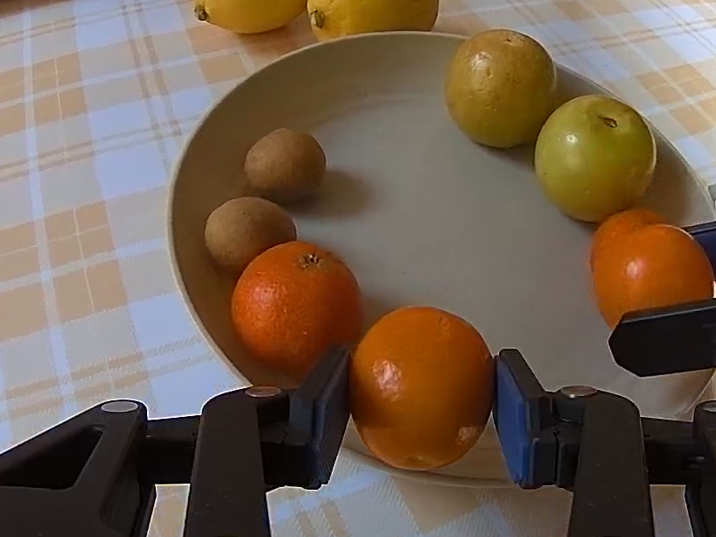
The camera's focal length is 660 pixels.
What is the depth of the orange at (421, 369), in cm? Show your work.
Actual size ≈ 3.7 cm
Opposite edges: (421, 307), (421, 469)
Apparent size = 469 − 307 = 162 px
Distance from the camera = focal length × actual size / apparent size = 660 × 3.7 / 162 = 15.1 cm
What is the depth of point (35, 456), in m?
0.074
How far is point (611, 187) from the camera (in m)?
0.230
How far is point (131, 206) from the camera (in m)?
0.230
